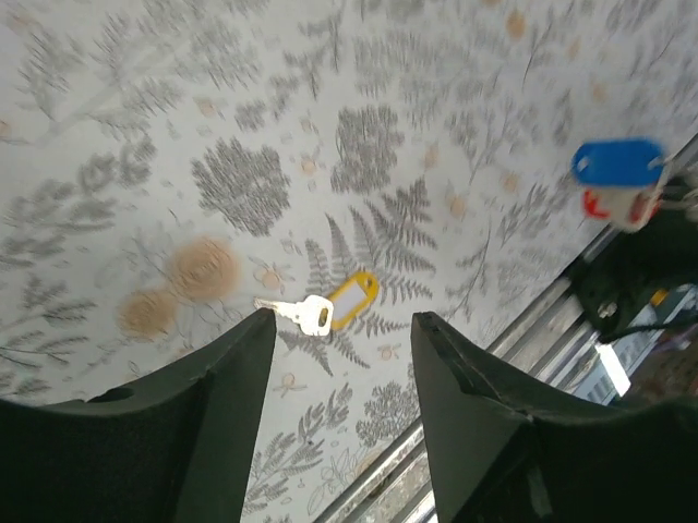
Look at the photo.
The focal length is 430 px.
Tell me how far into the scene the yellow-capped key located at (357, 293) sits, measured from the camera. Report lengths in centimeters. 29.7 cm
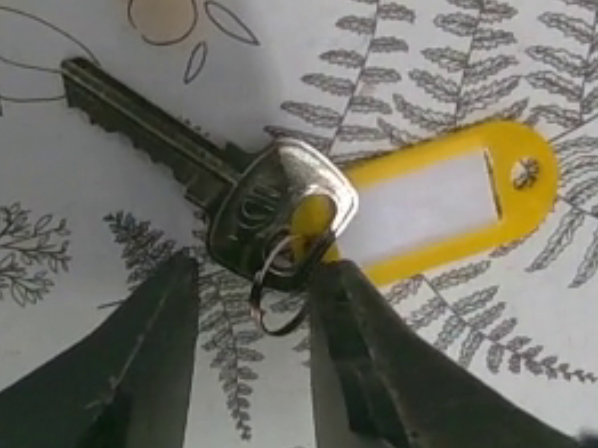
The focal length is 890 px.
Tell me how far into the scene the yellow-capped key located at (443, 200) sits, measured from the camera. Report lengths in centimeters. 15.4 cm
